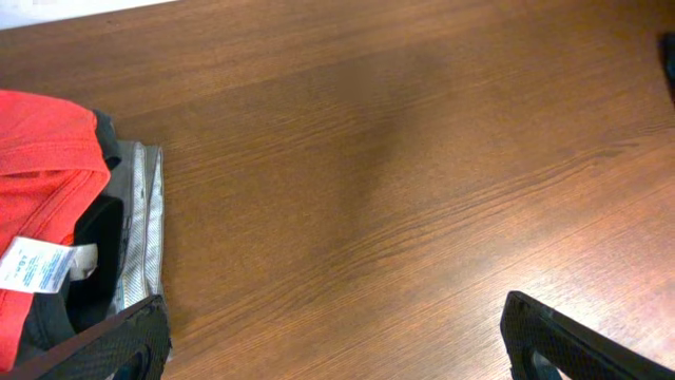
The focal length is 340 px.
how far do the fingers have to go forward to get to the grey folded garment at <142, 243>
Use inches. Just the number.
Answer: 8.0
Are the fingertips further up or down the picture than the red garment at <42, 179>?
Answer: down
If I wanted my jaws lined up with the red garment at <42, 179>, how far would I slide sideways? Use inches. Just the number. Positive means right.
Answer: -8.6
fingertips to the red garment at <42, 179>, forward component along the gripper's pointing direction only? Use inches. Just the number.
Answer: 6.2
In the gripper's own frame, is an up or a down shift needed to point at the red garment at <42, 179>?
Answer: down
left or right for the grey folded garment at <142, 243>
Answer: left
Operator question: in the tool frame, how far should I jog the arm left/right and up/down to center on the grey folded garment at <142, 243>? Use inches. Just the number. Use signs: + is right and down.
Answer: (-7.4, 4.7)
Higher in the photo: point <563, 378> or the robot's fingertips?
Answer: the robot's fingertips
